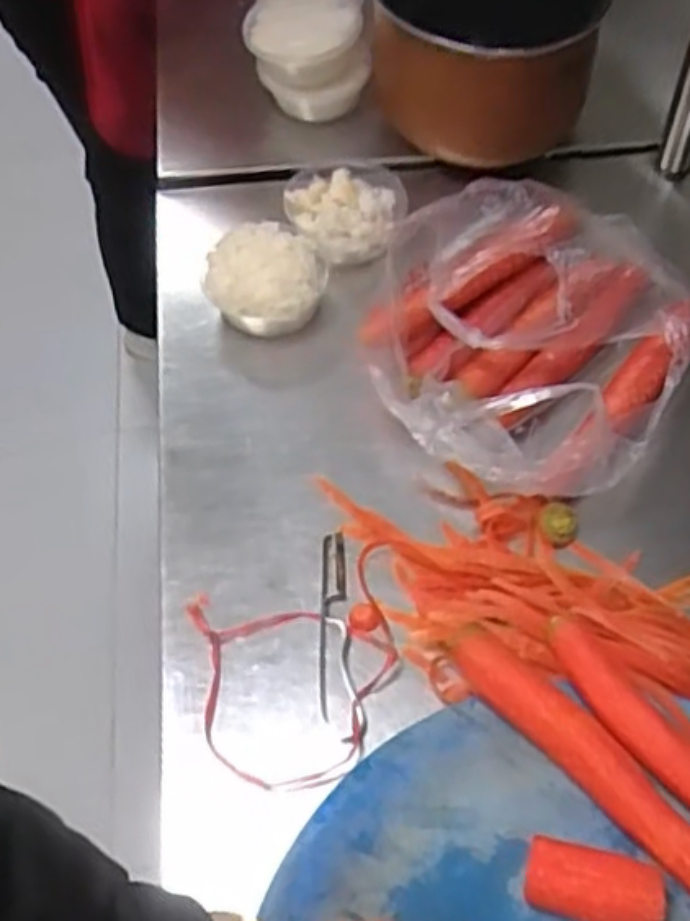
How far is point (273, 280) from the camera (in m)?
0.830
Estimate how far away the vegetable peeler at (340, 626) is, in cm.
70.1
